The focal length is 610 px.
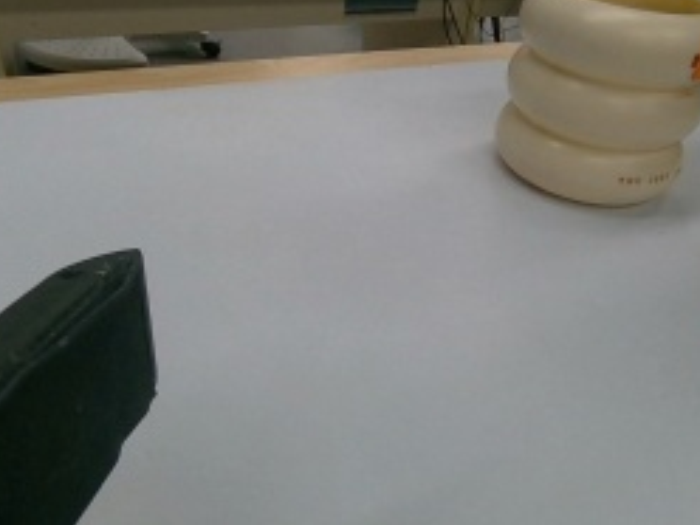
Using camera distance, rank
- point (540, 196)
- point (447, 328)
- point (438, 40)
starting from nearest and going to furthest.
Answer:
point (447, 328) → point (540, 196) → point (438, 40)

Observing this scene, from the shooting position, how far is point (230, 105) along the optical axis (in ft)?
1.26

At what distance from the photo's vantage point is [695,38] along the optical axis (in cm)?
25.9

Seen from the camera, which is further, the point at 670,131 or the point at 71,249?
the point at 670,131

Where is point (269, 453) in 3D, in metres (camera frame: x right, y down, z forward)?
(-0.024, 0.057, 0.187)

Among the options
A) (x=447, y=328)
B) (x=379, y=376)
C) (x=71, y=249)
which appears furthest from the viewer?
(x=71, y=249)

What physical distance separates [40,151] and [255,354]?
0.19m

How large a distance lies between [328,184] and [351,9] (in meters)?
1.35

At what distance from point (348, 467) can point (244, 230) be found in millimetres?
129

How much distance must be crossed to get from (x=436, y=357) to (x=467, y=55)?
0.41m

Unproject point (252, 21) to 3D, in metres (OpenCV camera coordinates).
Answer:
(-0.232, -0.577, 1.447)

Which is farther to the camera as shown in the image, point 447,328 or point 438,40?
point 438,40

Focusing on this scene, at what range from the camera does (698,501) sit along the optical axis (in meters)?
0.18

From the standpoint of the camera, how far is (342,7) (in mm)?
1510

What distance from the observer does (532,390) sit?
0.21 meters

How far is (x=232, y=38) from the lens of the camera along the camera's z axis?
2.06 metres

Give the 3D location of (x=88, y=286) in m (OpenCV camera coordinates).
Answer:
(-0.032, 0.003, 0.077)

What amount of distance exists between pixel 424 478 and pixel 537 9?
0.22 m

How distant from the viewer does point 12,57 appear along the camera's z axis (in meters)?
1.27

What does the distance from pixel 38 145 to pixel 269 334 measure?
0.616 feet

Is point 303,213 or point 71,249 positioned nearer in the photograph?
point 71,249

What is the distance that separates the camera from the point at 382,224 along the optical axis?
288mm

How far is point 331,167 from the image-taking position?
33.0 cm
